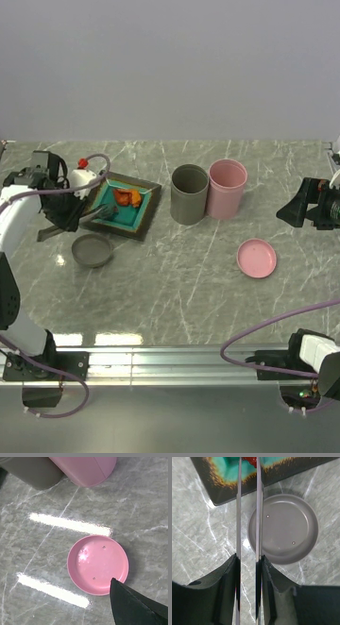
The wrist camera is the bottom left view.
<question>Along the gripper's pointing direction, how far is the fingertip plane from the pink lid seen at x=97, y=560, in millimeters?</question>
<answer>Looks like 163 mm.</answer>
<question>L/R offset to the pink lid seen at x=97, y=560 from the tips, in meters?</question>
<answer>Probably 0.079 m to the right.</answer>
